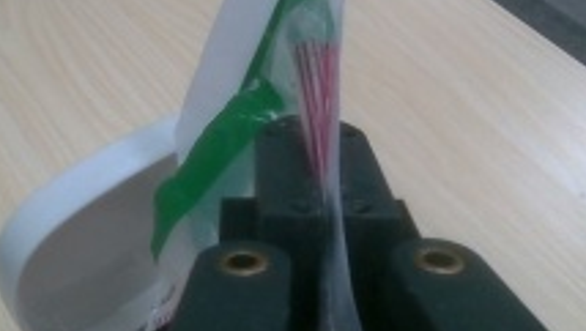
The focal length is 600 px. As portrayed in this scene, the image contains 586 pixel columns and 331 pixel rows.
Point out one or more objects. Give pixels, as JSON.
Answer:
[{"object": "white curved band", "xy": [64, 261]}]

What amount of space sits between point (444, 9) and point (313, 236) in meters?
0.449

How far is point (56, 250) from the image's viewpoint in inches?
5.32

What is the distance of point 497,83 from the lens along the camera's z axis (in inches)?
17.70

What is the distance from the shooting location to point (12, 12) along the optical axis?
40.7 cm

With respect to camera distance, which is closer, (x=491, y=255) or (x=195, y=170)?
(x=195, y=170)

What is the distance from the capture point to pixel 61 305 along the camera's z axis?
153 mm

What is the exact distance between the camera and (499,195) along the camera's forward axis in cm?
38.7

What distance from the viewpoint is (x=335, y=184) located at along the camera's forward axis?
0.089m

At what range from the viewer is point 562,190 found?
398 mm

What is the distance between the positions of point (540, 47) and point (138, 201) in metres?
0.427

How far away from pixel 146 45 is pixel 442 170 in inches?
8.61

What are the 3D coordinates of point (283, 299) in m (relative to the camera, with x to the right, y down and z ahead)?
(-0.001, 0.015, 0.067)

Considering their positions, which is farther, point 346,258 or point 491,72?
point 491,72

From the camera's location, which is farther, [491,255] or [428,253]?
[491,255]

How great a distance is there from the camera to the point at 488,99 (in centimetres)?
43.7

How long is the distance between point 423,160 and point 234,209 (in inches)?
12.50

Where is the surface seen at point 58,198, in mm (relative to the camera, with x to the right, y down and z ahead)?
(-53, 7, 130)
